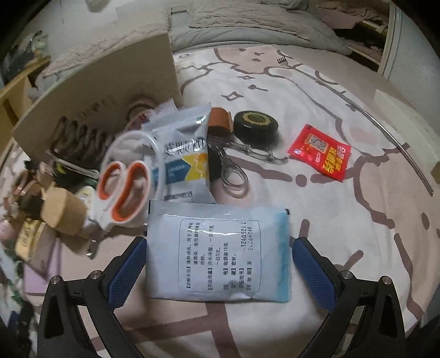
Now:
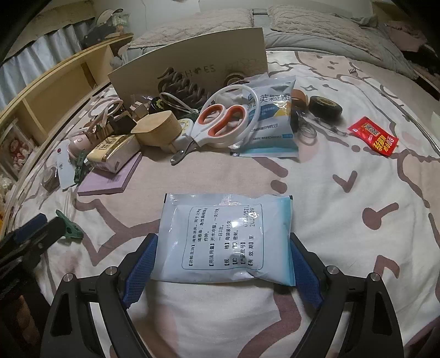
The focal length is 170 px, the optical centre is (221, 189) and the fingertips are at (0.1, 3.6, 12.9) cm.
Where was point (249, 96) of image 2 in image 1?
[151, 145]
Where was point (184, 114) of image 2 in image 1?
[87, 180]
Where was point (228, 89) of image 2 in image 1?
[126, 137]
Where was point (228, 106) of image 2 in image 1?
[129, 163]
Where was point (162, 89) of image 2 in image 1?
[56, 152]
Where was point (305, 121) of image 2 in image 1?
[230, 160]
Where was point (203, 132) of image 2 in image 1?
[106, 213]
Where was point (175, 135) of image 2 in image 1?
[81, 220]
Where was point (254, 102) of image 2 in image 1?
[156, 156]
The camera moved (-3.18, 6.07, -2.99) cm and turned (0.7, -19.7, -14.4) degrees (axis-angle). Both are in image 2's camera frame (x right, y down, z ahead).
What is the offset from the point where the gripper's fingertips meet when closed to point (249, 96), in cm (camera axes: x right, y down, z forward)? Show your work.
Same point in image 1: (151, 145)
Lens distortion: too large to triangulate
Estimated depth ≈ 16.4 cm
Right of the camera ≈ 3.1 cm
Down from the camera ≈ -10.1 cm
From the fingertips = (right, down, depth) - fingertips = (3.1, -10.1, 16.4) - (0.1, 3.6, 12.9) = (3.0, -13.7, 3.5) cm
Between the fingers? no
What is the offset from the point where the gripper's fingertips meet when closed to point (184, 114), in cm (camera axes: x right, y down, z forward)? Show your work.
Same point in image 1: (87, 180)
Lens distortion: significant, but it mostly cancels in the depth
Corrected for the turn = (87, 180) rotated by (-0.7, 19.7, 14.4) degrees = (168, 163)
Parallax in y = 163 - 114 = 49 px
Pixels from centre = 163 - 189 = -26 px
Depth = (focal length * move down - pixels from centre * move ahead) / parallax = (170 * 6.07 - (-26) * (-2.99)) / 49 = (1031.9 - 77.74) / 49 = 954.16 / 49 = 19.5 cm
Right of the camera ≈ -4.6 cm
Down from the camera ≈ -9.2 cm
From the fingertips = (right, down, depth) - fingertips = (-4.6, -9.2, 19.5) - (0.1, 3.6, 12.9) = (-4.7, -12.8, 6.6) cm
Between the fingers? no
